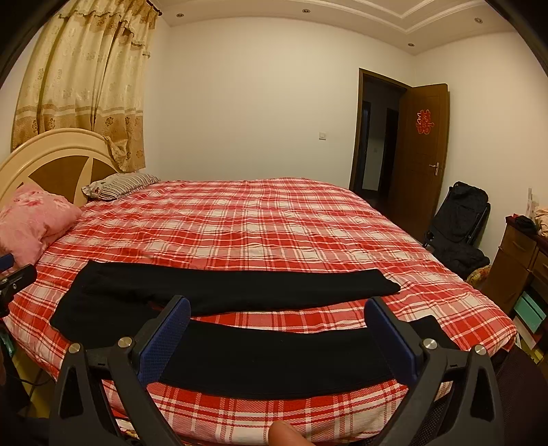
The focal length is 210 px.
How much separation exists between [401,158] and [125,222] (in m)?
3.188

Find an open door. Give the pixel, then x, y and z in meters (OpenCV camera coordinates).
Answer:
(418, 151), at (1.828, -1.089, 2.095)

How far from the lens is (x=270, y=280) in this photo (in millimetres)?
499

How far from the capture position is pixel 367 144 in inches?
148.21

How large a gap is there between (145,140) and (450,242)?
341.2cm

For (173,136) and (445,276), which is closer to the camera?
(445,276)

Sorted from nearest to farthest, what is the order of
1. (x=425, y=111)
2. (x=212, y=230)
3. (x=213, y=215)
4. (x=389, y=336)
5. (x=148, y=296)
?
(x=389, y=336) < (x=148, y=296) < (x=212, y=230) < (x=213, y=215) < (x=425, y=111)

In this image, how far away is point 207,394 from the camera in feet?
0.786

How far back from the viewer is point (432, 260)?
61.0 centimetres

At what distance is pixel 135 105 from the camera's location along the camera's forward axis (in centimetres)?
132.9

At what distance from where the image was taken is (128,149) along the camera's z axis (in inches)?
55.27

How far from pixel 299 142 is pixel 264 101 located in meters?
0.651

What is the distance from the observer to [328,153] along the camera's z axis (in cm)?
239.3

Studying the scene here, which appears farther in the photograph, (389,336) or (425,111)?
(425,111)

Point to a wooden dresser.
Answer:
[524,261]

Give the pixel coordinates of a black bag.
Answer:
(459,220)

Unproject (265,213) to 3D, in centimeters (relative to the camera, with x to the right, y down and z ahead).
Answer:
(-4.5, -10.1, 92.4)

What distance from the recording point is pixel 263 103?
2073 millimetres

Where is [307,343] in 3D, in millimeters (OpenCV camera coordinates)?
(51, 176, 313)

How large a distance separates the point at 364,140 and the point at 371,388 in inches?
171.86
